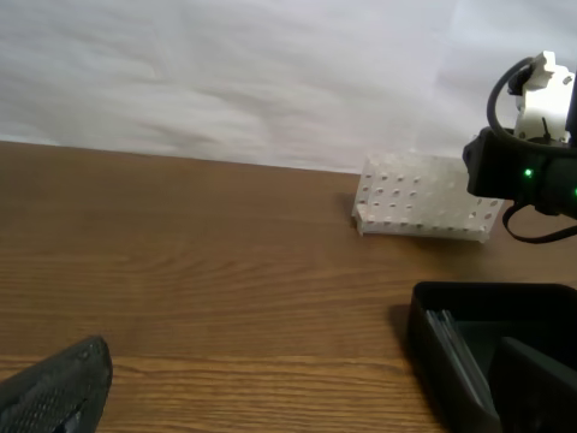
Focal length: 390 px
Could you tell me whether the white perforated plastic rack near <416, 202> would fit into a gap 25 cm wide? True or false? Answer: True
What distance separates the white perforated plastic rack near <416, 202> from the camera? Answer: 490 mm
